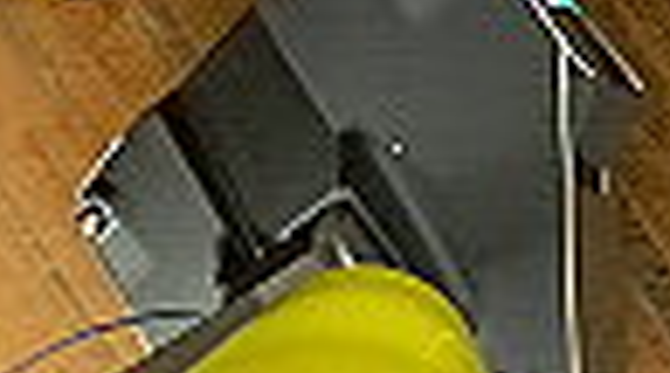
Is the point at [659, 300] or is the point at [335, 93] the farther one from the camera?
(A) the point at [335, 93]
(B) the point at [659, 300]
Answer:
(B) the point at [659, 300]
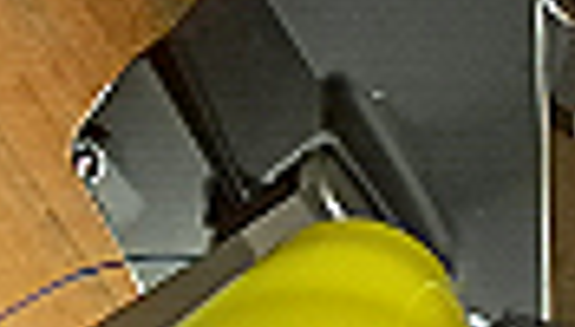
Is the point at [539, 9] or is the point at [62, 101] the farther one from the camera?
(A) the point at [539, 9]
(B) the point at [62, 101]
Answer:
(B) the point at [62, 101]
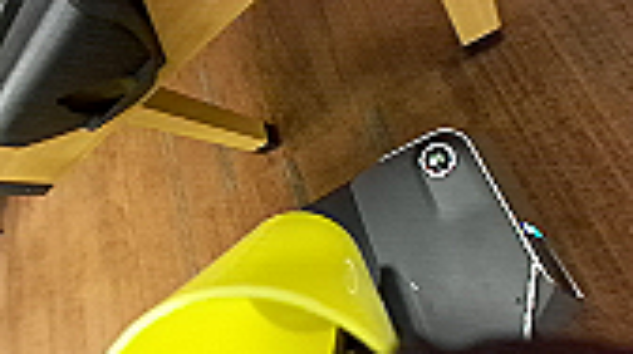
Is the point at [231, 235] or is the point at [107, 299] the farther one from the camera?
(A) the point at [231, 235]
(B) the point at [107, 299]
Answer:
(B) the point at [107, 299]
